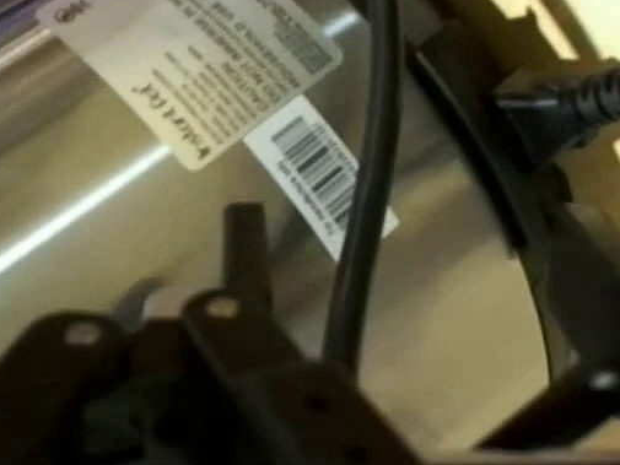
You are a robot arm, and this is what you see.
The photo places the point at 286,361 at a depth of 10.9 centimeters.
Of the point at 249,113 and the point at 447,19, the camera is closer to the point at 249,113.
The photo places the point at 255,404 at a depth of 9.7 centimeters.
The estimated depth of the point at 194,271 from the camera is 19.9 centimeters.
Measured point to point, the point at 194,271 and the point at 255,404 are 10.4 centimeters apart.
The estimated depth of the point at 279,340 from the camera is 11.9 centimeters.
